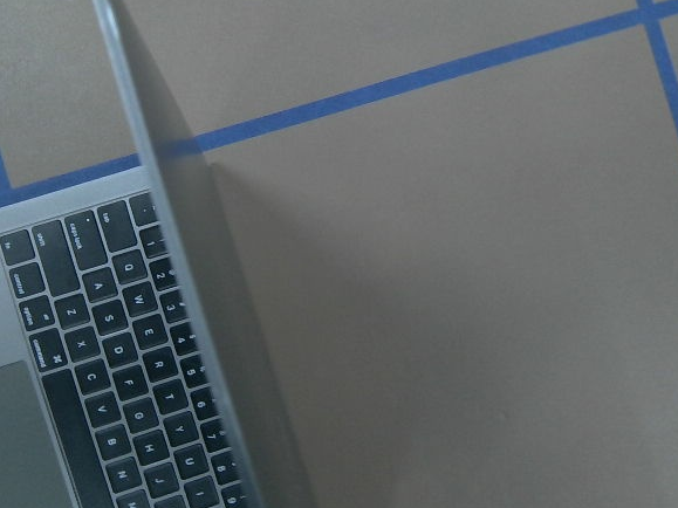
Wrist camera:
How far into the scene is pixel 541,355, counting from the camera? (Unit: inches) 12.9
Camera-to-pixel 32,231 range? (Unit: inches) 11.9
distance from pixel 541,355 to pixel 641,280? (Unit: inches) 3.0
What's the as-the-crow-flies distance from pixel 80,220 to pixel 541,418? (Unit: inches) 11.5
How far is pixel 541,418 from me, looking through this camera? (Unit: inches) 12.9
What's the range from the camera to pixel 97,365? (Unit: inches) 11.8
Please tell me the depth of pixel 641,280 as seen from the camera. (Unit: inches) 13.0
